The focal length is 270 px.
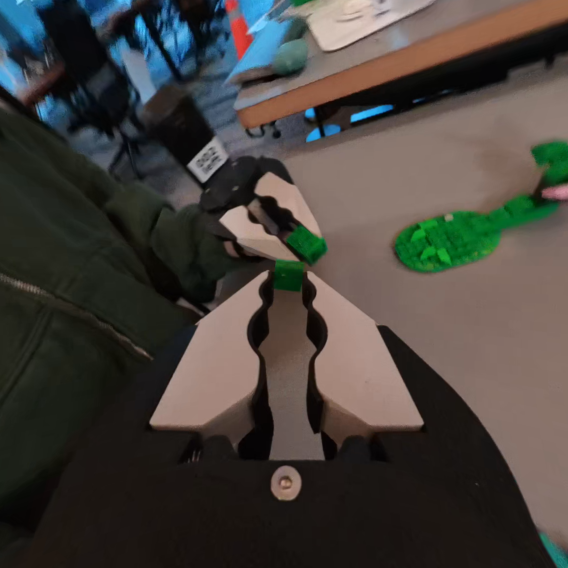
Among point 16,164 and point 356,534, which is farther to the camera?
point 16,164

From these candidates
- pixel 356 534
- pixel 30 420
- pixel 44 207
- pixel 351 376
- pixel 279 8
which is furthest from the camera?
pixel 279 8

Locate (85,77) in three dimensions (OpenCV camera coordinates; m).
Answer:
(-1.362, -1.421, 1.968)

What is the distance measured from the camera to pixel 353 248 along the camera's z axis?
1.030 ft

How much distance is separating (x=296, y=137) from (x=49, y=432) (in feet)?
6.045

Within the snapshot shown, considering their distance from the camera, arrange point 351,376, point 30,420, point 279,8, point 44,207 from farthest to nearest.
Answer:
1. point 279,8
2. point 44,207
3. point 30,420
4. point 351,376

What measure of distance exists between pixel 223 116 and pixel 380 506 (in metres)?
2.913

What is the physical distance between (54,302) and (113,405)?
0.236m

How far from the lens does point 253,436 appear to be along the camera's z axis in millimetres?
240

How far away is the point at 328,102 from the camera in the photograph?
44.7cm

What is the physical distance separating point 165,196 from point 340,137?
1.933 meters

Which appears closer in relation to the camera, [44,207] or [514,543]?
[514,543]

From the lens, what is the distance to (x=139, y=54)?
263.2 centimetres

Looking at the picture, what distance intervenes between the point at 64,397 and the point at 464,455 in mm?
275

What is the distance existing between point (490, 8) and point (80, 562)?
1.772 feet

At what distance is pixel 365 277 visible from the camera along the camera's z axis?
287mm

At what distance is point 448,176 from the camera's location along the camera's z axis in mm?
318

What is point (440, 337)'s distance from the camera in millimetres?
229

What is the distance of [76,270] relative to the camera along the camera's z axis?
264 mm

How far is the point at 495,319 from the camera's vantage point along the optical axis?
0.221 metres

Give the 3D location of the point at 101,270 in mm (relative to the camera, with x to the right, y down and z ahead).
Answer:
(-189, -13, 285)

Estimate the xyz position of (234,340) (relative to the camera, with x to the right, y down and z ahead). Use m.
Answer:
(-0.016, 0.019, 0.088)

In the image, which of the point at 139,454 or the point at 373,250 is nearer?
the point at 139,454
